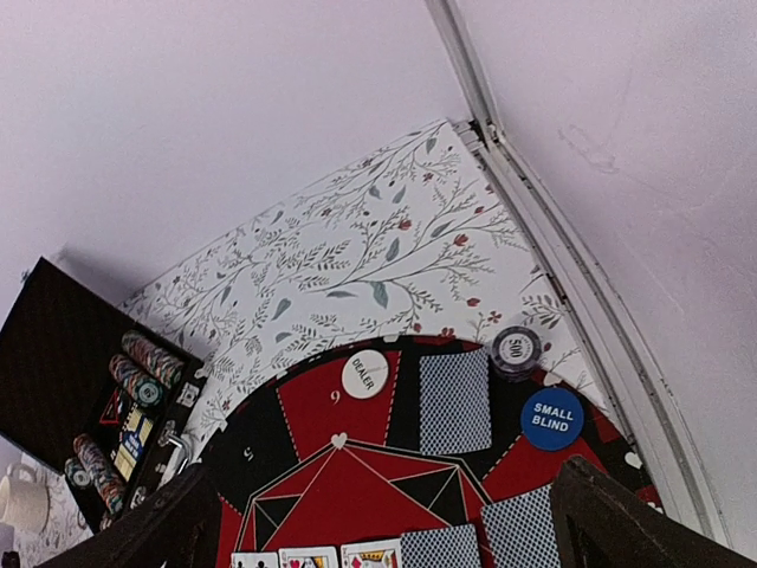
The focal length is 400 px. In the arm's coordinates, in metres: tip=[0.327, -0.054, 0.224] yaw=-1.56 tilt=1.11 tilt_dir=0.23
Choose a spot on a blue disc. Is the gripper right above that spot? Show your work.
Blue disc: at (552, 413)
Spot straight below the gripper: (506, 510)
Offset right in the picture ≈ 0.045 m
Offset up in the picture ≈ 0.066 m
Picture right, in the arm's axes = (cos(yaw), sin(yaw)) = (cos(-1.56), sin(-1.56)) = (0.011, -1.000)
Picture up, in the arm's axes = (-sin(yaw), cos(yaw)) = (1.000, 0.011)
Move = offset right * picture right + offset up * picture up = 0.045 * (0.011, -1.000) + 0.066 * (1.000, 0.011) = (0.066, -0.044) m
Target = tip + move = (0.327, -0.054) + (0.066, -0.044) = (0.393, -0.098) m
Distance to move = sqrt(0.066^2 + (-0.044)^2) = 0.079 m
Lined up (within 0.02 m)? 0.079 >= 0.02, so no
